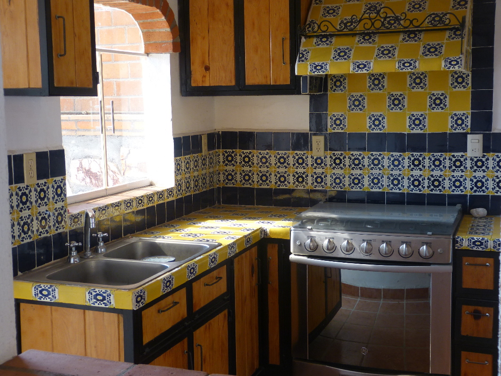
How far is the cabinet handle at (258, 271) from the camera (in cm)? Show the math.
Endpoints: (257, 256), (258, 284)
Physical span ≈ 13.5 cm
Span in the image = √((258 - 257)² + (284 - 256)²) = 28 px
Focal length ≈ 720 px
Depth = focal length · physical span / span in the image = 720 · 13.5 / 28 = 347.1 cm
